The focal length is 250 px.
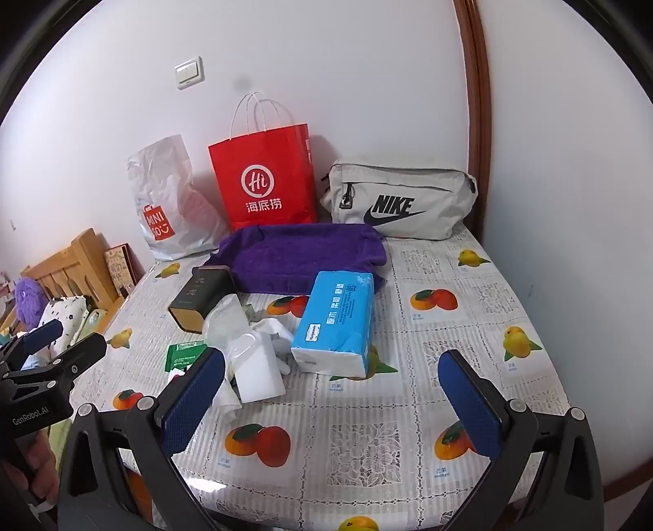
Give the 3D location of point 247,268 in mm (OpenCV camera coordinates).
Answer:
(-184, -19, 529)

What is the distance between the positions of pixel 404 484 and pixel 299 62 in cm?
84.4

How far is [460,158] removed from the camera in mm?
625

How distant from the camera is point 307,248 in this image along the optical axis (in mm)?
571

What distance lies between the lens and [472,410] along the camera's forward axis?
7.2cm

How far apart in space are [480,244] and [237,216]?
73.9 cm

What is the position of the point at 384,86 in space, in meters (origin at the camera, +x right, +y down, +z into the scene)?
(0.140, -0.509, 0.518)

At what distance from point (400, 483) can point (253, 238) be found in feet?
1.94

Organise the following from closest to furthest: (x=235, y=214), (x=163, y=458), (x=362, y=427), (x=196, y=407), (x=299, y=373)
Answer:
(x=163, y=458) < (x=196, y=407) < (x=362, y=427) < (x=299, y=373) < (x=235, y=214)

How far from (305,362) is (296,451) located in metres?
0.12

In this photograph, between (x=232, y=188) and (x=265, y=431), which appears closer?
(x=265, y=431)

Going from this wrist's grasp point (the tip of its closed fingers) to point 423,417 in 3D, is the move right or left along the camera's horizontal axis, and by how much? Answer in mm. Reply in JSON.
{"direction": "right", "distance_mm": 106}

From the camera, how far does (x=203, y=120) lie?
550 millimetres

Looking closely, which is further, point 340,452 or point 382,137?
point 382,137

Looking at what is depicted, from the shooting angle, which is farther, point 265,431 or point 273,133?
point 273,133

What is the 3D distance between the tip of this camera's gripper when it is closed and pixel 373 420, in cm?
18.6

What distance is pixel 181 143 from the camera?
1.561 feet

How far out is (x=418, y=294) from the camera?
41.5 centimetres

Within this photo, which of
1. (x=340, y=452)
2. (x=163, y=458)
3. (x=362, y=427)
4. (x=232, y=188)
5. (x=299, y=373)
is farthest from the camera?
(x=232, y=188)

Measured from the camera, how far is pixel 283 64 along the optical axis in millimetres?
477

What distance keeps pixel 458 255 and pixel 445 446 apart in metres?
0.40

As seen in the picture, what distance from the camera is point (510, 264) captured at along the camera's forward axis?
56.2cm

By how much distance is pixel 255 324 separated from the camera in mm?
343

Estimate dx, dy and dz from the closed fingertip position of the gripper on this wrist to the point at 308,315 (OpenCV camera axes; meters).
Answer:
(-0.031, 0.013, 0.201)

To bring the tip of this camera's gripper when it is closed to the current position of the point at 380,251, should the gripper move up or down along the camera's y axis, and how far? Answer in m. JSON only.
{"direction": "up", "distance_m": 0.088}

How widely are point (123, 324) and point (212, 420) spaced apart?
37.0 centimetres

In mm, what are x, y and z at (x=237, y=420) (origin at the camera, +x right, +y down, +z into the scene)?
(-118, 180, 264)
